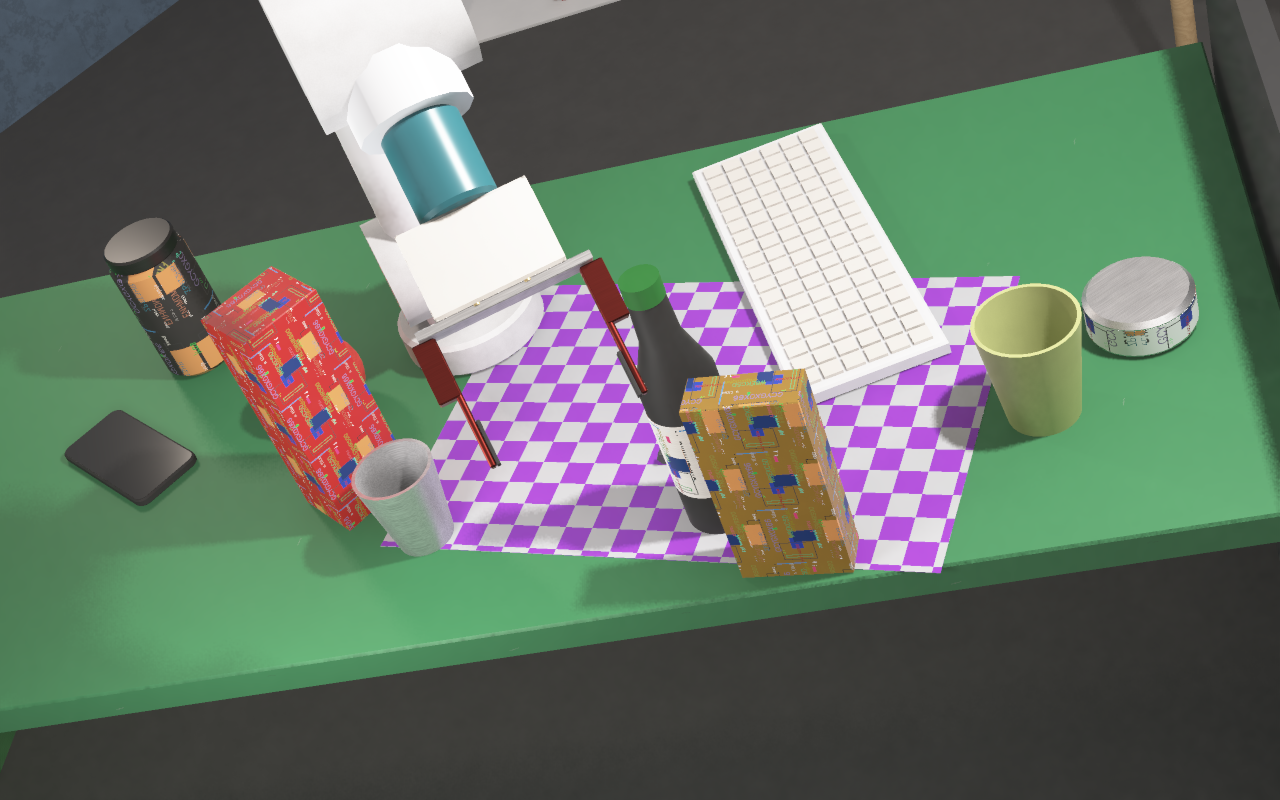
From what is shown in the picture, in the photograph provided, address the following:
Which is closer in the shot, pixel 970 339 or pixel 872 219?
pixel 970 339

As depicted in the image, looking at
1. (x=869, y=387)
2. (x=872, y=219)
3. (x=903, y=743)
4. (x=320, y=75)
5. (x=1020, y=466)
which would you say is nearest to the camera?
(x=320, y=75)

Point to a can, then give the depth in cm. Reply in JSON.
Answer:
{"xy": [1140, 306], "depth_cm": 141.2}

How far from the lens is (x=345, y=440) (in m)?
1.511

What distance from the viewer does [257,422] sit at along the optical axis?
1696 millimetres

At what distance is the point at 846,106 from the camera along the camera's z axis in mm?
2882

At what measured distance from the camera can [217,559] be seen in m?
1.572

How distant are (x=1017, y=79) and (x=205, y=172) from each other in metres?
1.442

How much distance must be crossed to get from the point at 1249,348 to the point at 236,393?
900 mm

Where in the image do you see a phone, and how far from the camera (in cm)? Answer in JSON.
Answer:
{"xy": [130, 457], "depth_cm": 170.0}

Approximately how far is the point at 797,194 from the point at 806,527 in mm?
448

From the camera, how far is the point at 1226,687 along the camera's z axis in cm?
191.1

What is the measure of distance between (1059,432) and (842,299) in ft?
0.791

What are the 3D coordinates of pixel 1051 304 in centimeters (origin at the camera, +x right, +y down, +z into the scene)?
(30.4, -7.1, 137.9)

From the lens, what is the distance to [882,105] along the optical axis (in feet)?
9.368

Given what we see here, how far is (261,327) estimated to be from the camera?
142.4cm

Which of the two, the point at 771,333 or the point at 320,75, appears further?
the point at 771,333

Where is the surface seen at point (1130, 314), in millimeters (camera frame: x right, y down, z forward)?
(370, -65, 1409)

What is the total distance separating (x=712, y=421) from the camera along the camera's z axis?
1.267 meters
